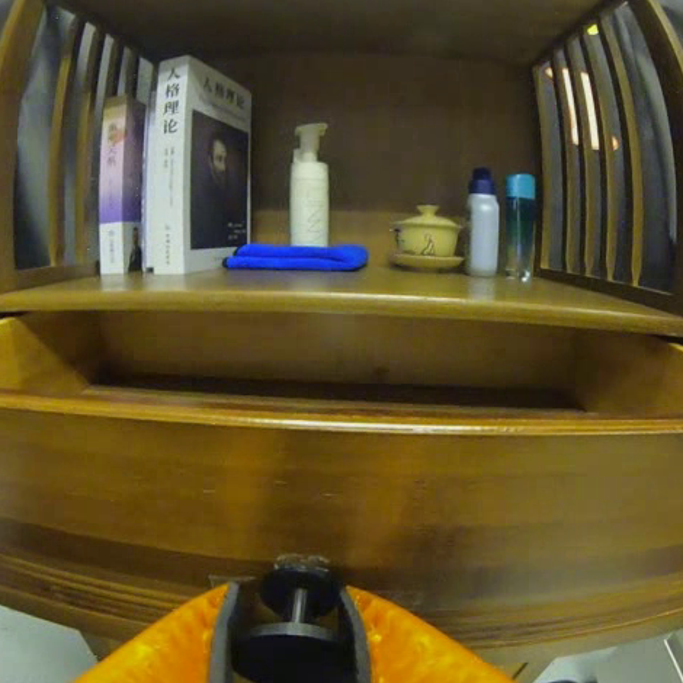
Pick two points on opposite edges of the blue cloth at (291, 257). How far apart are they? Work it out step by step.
True span ≈ 14.4 cm
Opposite edges: (230, 257), (368, 259)
Apparent span = √((368 − 230)² + (259 − 257)²) = 138 px
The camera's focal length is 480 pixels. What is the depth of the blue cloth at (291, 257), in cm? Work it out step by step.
Depth = focal length × true span / apparent span = 480 × 14.4 / 138 = 50.1 cm
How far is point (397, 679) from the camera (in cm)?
8.6
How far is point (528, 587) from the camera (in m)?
0.15
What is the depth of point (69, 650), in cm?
75.4
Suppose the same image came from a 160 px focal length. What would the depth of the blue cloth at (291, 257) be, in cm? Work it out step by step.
Depth = focal length × true span / apparent span = 160 × 14.4 / 138 = 16.7 cm
